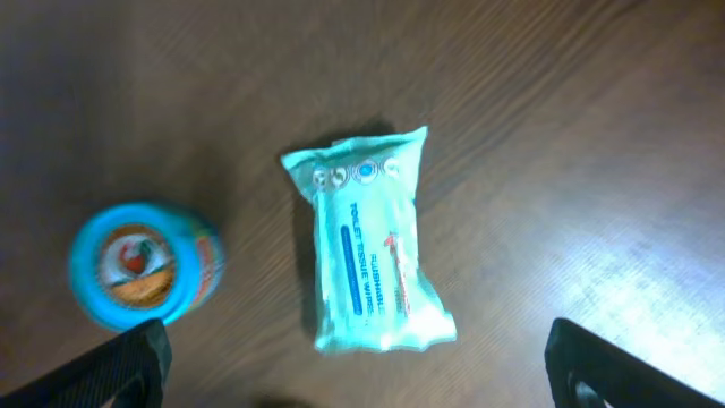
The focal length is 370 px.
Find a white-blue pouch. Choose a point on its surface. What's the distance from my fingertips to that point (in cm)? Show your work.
Where the fingertips would meet: pixel (358, 337), depth ~ 9.5 cm
White-blue pouch: pixel (381, 313), depth ~ 19.9 cm
Ahead = object depth - fingertip depth = 19.9 - 9.5 = 10.4 cm
Right of the fingertips ~ 1.2 cm
Down from the fingertips ~ 2.5 cm
Distance = sqrt(ahead**2 + right**2 + down**2) = sqrt(10.4**2 + 1.2**2 + 2.5**2) = 10.8 cm
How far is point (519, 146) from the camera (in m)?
0.23
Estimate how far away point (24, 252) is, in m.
0.24
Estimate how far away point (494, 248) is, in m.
0.23
